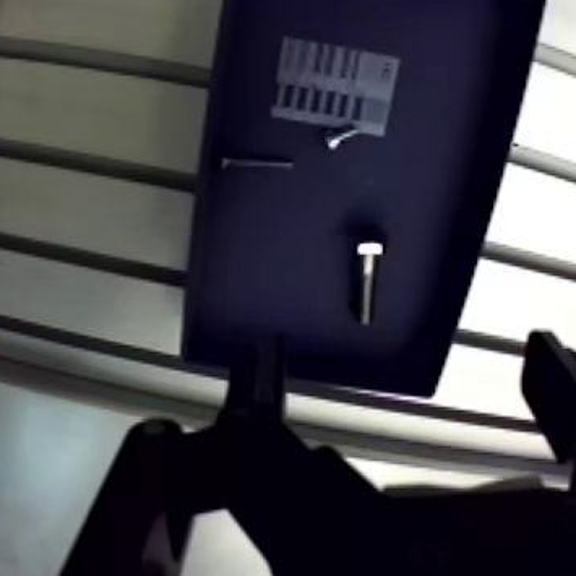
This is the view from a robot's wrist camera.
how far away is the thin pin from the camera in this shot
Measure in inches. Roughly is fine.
~11 inches
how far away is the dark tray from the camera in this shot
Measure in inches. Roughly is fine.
~11 inches
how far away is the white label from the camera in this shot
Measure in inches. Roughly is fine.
~10 inches
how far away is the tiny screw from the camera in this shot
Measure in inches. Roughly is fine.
~10 inches
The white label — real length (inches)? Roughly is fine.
~2 inches
